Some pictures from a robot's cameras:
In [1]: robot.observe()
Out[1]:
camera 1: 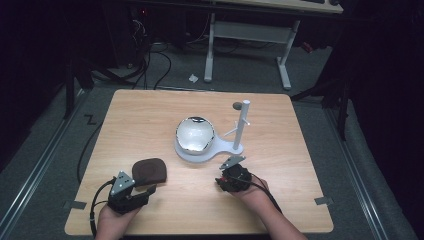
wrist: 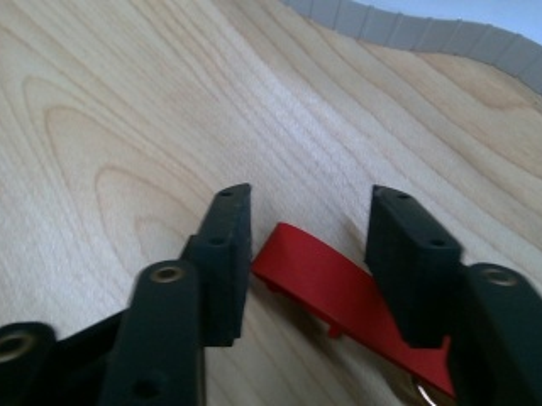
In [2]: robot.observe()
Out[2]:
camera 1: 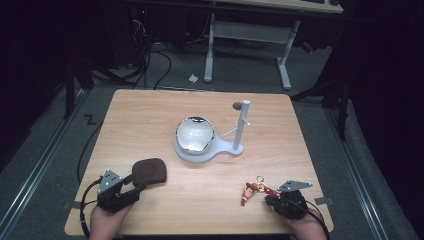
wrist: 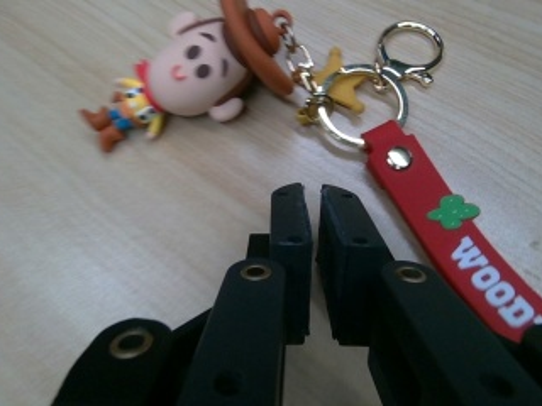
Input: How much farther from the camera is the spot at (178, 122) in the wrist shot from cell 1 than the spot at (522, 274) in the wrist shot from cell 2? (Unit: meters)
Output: 0.02m
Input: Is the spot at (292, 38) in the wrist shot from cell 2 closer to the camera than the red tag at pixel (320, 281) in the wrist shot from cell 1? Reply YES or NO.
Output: NO
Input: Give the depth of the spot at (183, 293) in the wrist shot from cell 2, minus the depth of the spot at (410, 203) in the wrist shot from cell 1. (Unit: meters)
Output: 0.03m
